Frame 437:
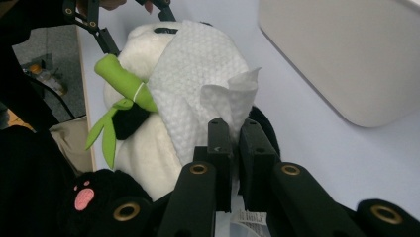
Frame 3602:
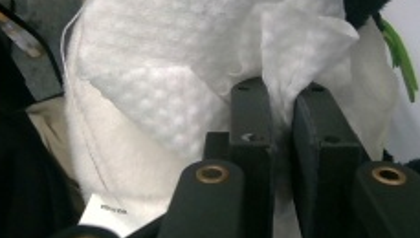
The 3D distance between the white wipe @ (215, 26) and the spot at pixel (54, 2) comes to 58.7 inches.
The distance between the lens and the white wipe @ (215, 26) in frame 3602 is 3.9 inches.
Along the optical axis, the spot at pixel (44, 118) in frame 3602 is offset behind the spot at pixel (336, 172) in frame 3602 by 15.1 inches.
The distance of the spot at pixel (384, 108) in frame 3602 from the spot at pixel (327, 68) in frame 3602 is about 1.8 inches.
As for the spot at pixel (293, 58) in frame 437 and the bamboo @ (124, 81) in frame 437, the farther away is the spot at pixel (293, 58) in frame 437.
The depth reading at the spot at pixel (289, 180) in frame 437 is 2.5 inches.
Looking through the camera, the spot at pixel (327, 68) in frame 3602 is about 4.2 inches away.
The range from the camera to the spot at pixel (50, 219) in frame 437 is 11.7 inches.
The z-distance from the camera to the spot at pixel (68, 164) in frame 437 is 14.1 inches.
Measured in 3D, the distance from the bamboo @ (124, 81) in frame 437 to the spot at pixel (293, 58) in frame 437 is 9.2 inches.
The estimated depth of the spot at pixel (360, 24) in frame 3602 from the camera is 5.1 inches.
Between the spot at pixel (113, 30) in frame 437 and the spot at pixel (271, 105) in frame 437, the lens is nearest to the spot at pixel (271, 105) in frame 437.
